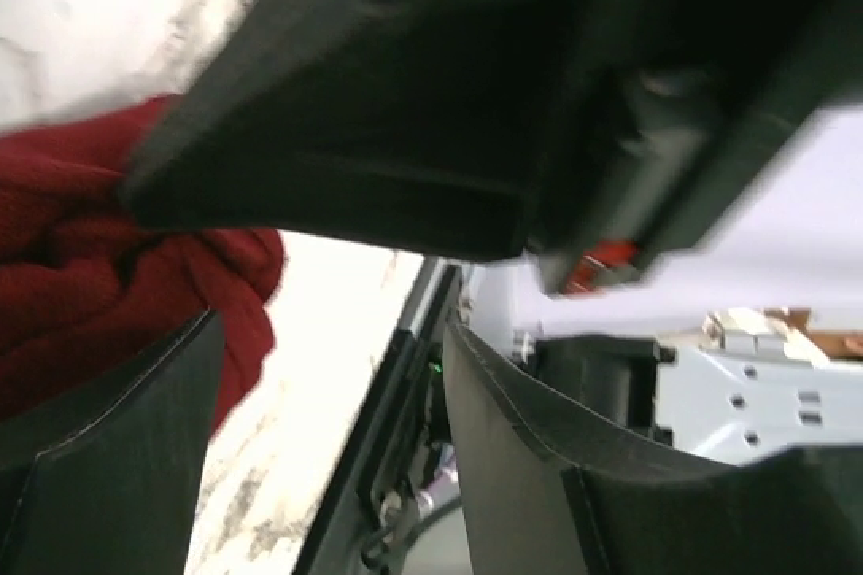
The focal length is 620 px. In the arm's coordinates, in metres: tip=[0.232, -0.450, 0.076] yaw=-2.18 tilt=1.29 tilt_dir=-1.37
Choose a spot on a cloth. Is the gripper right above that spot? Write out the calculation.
Cloth: at (2, 278)
Spot straight below the gripper: (140, 321)
Error right in the picture ≈ -0.055 m
Error up in the picture ≈ 0.019 m
Picture right, in the arm's axes = (cos(yaw), sin(yaw)) = (cos(-2.18), sin(-2.18)) = (-0.572, -0.820)
Picture up, in the arm's axes = (-sin(yaw), cos(yaw)) = (0.820, -0.572)
Move = error right * picture right + error up * picture up = -0.055 * (-0.572, -0.820) + 0.019 * (0.820, -0.572) = (0.047, 0.034) m
Goal = tip + move = (0.232, -0.450) + (0.047, 0.034) = (0.279, -0.416) m
Length of the move = sqrt(0.047^2 + 0.034^2) = 0.058 m
Lined up (within 0.02 m)? 0.058 >= 0.02, so no
